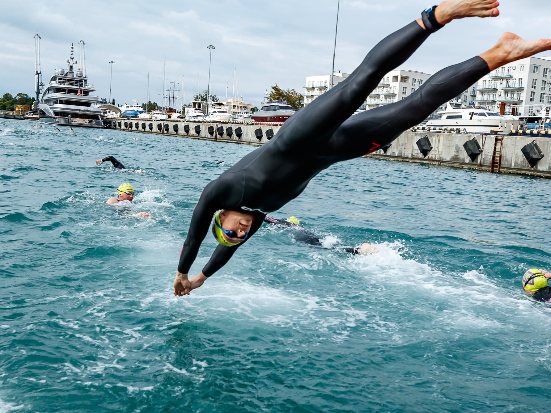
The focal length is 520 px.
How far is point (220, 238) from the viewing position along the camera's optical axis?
534 centimetres

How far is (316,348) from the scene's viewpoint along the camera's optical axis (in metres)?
6.26

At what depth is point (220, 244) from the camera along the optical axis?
567 centimetres

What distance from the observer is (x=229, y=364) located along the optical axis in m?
5.70

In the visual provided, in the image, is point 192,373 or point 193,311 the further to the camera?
point 193,311

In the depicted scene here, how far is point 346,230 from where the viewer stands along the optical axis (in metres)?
13.5

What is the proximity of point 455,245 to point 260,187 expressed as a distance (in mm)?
8684

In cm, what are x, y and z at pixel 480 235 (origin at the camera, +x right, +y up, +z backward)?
(526, -74, -1364)

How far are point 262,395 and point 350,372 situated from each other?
3.73 feet

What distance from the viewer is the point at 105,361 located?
549 cm

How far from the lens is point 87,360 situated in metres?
5.48

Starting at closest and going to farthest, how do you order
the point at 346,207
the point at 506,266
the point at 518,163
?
1. the point at 506,266
2. the point at 346,207
3. the point at 518,163

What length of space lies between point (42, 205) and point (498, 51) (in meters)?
12.4

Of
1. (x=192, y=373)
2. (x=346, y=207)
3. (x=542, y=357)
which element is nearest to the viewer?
(x=192, y=373)

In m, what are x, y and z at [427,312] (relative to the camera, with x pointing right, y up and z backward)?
(2.24, -1.57, -7.80)

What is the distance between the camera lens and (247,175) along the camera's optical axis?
4.95 metres

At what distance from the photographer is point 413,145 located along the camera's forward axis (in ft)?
129

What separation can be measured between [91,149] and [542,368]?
3509 centimetres

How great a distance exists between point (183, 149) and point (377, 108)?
39.9 metres

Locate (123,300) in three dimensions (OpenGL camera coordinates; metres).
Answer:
(-2.22, -1.36, -7.47)

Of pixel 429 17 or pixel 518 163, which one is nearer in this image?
pixel 429 17

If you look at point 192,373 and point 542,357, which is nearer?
point 192,373

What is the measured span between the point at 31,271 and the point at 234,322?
3610 mm
